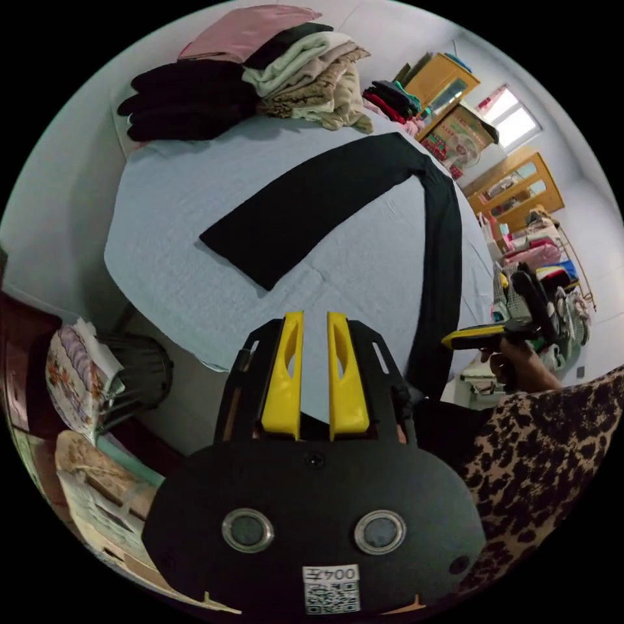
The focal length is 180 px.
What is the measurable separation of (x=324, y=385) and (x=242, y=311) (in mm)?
274

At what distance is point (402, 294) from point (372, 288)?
0.125 meters

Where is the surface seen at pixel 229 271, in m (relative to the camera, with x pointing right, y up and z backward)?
(-0.209, 0.114, -0.411)

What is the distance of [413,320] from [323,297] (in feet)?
1.093

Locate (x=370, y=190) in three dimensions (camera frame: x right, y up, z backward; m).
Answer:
(0.216, 0.502, -0.603)

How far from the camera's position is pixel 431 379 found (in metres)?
0.570

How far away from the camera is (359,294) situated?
1.704 ft

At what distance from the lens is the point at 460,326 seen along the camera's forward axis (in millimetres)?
662

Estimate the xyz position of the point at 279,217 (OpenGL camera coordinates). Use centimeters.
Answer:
(-10.1, 28.6, -47.1)

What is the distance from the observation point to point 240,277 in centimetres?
41.9

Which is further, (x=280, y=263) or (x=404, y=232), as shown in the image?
(x=404, y=232)

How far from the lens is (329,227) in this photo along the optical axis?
51.6 centimetres

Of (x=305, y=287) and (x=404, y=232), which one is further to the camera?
(x=404, y=232)

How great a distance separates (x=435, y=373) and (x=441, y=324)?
0.624 ft

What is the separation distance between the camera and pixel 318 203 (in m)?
0.518

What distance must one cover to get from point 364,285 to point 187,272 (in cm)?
48.2

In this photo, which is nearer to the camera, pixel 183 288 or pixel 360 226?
pixel 183 288

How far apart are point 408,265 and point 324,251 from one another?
33.6 cm

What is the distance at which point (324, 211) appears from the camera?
1.705 ft

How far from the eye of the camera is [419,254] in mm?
642

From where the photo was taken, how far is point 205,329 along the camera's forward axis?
0.374 m
